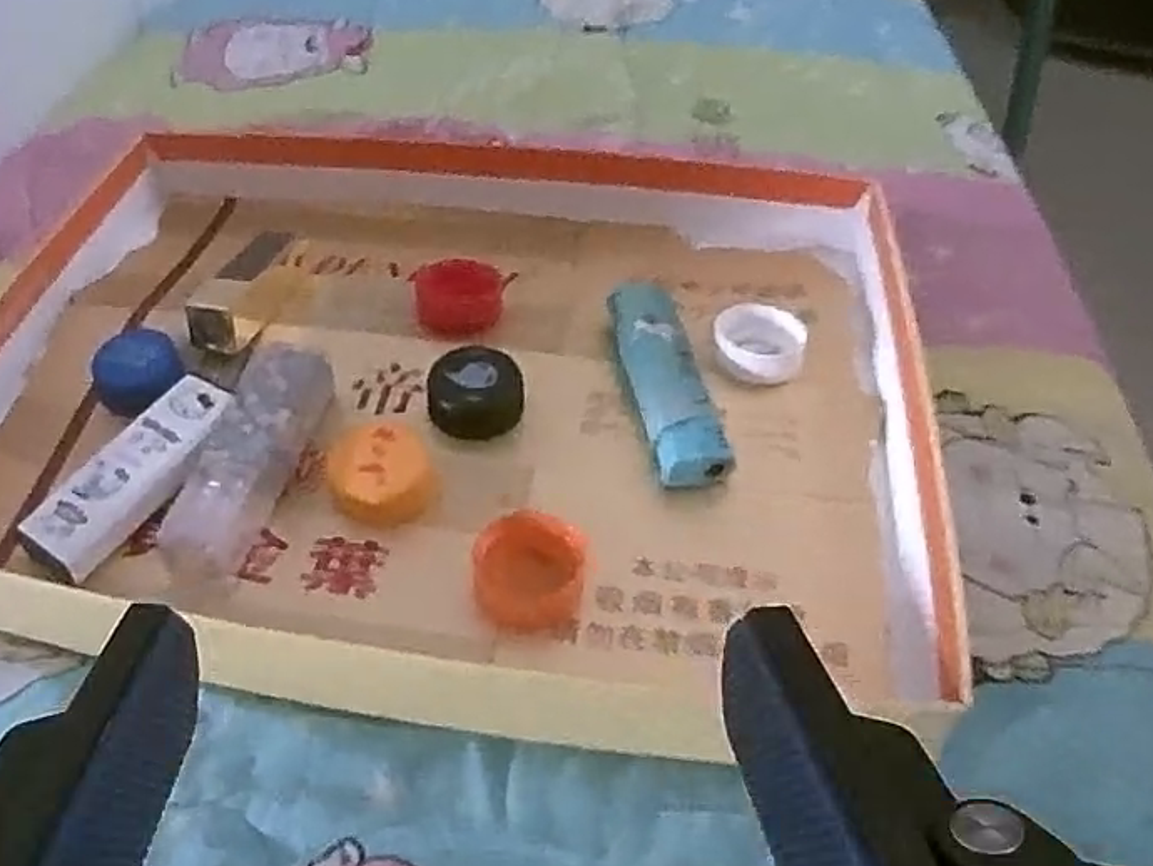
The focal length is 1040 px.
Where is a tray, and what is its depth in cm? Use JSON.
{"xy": [421, 666], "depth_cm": 21.9}
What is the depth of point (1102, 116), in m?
1.633
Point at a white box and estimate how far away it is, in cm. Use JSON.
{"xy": [137, 473], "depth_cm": 28.8}
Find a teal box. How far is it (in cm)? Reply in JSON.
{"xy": [667, 385], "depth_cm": 30.8}
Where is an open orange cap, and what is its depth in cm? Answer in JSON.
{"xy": [530, 569], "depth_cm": 26.9}
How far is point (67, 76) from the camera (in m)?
0.553
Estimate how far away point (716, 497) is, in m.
0.289
